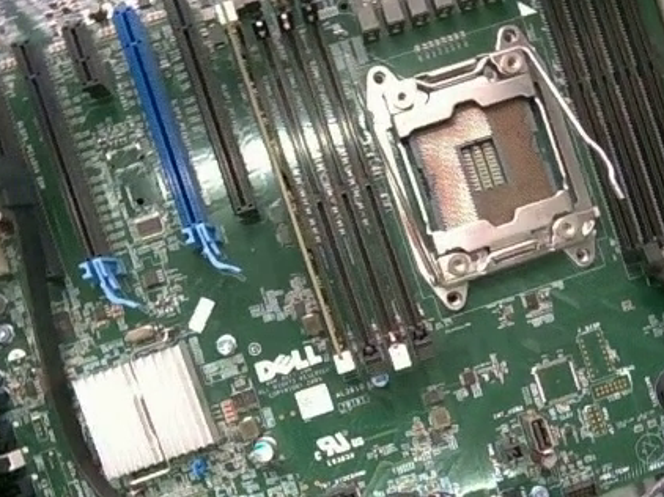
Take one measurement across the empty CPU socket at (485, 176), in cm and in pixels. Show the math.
Physical span: about 8.4 cm
Endpoints: (448, 66), (515, 264)
Apparent span = sqrt((515 - 448)^2 + (264 - 66)^2) = 209 px
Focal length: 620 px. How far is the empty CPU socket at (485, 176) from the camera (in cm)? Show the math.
Depth = focal length * physical span / apparent span = 620 * 8.4 / 209 = 24.9 cm
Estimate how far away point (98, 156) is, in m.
0.25
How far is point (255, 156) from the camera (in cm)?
24.8
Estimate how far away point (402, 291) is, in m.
0.25
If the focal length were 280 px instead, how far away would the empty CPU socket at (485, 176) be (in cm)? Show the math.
Depth = focal length * physical span / apparent span = 280 * 8.4 / 209 = 11.3 cm
